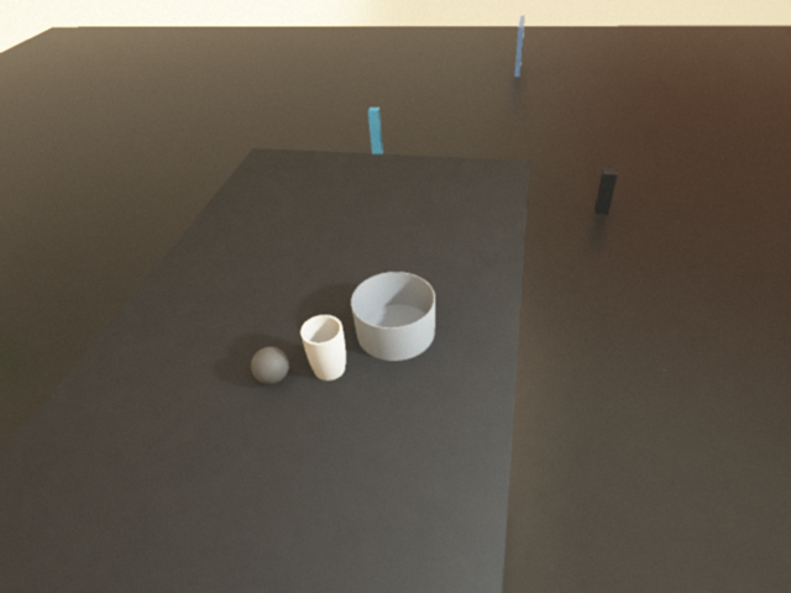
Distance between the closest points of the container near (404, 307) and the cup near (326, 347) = 0.03 meters
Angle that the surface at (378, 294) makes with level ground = 88 deg
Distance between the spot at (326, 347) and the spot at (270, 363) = 0.09 meters
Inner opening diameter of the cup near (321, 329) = 0.06 meters
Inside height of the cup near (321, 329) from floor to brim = 0.08 meters
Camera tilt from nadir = 48 deg
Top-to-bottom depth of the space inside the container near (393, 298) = 0.07 meters
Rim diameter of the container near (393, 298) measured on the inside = 0.13 meters
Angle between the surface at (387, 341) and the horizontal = 89 deg
